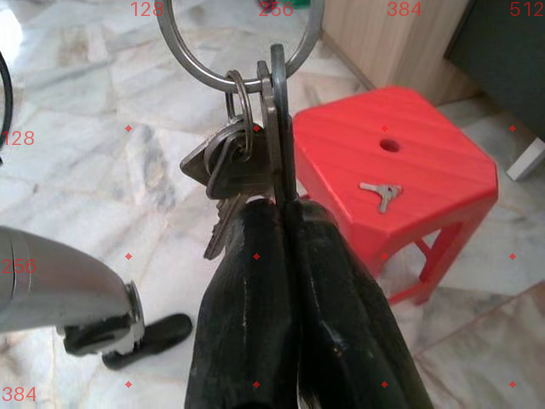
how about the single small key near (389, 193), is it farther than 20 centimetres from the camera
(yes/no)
yes

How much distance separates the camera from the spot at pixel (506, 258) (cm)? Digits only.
86.0

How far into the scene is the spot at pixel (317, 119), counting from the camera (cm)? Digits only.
55.4

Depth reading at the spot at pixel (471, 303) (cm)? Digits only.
80.5

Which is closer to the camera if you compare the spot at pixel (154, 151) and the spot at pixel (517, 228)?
spot at pixel (517, 228)

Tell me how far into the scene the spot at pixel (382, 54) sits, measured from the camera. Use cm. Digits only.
104.3

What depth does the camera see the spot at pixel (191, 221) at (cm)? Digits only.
92.9

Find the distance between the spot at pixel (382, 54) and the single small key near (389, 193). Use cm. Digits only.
74.4

